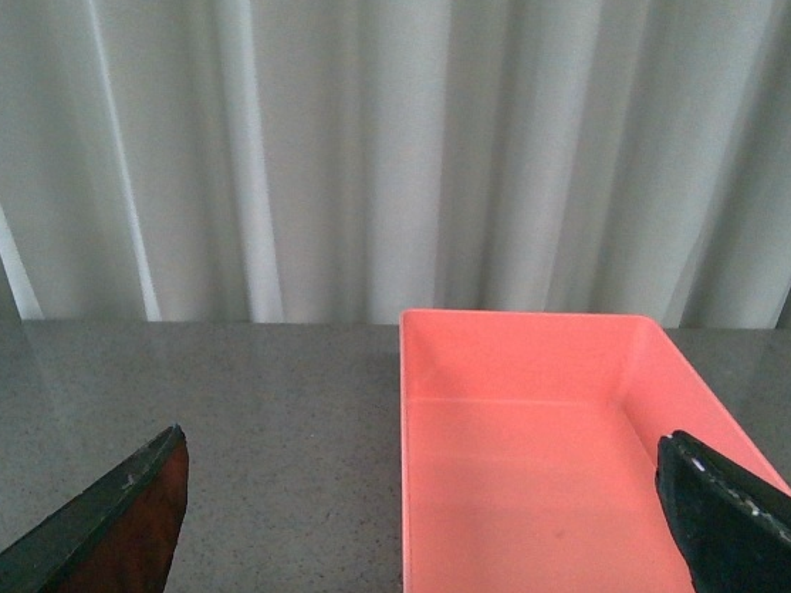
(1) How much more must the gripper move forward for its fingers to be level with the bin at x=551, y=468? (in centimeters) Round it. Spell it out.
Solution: twenty-eight centimetres
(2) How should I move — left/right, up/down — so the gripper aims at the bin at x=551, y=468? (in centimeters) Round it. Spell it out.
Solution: fifteen centimetres to the right; twenty-nine centimetres down
